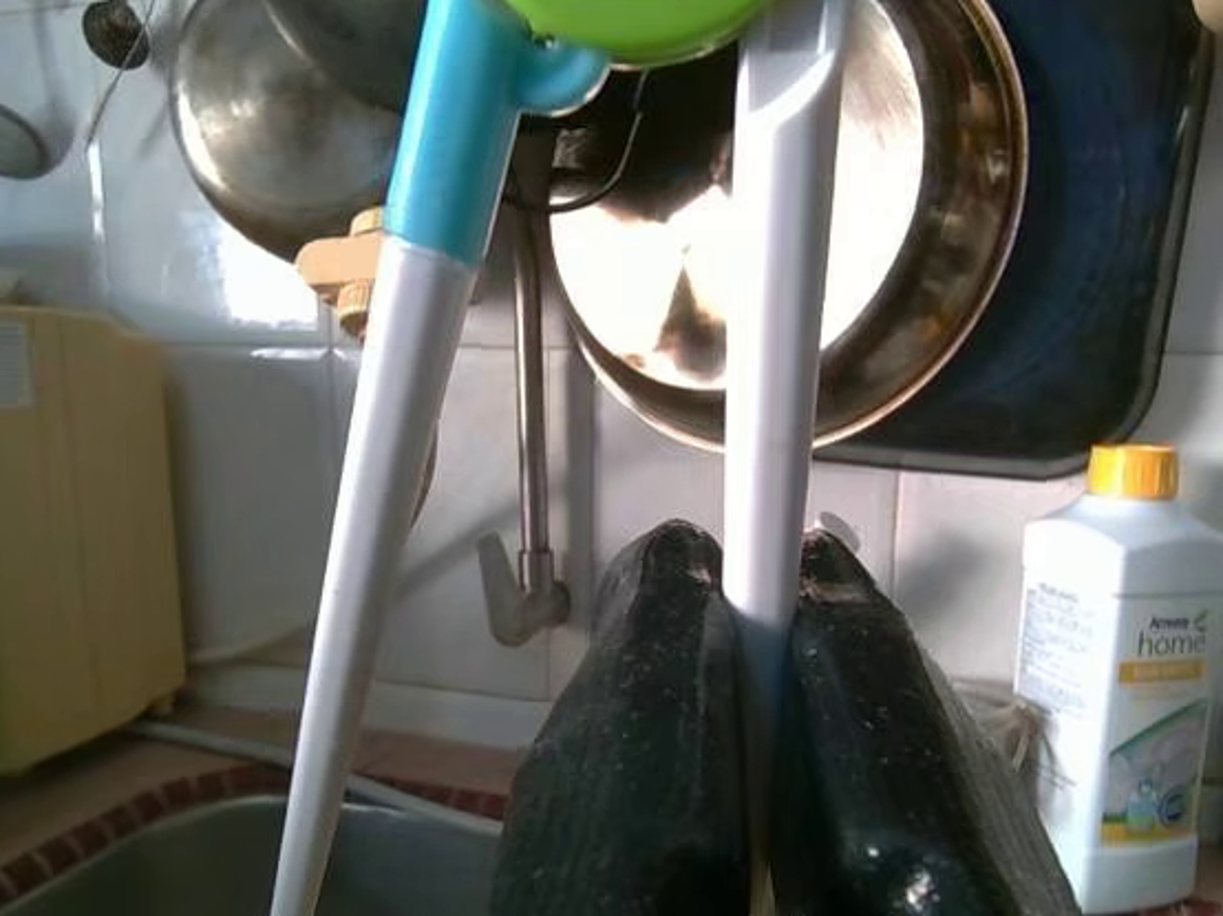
How long is the bottle at x=1115, y=683 in reality in mm? Spell it out. Two hundred twenty-six millimetres.
Give me the depth of the bottle at x=1115, y=683. Answer in mm. Spell it out. Four hundred six millimetres.
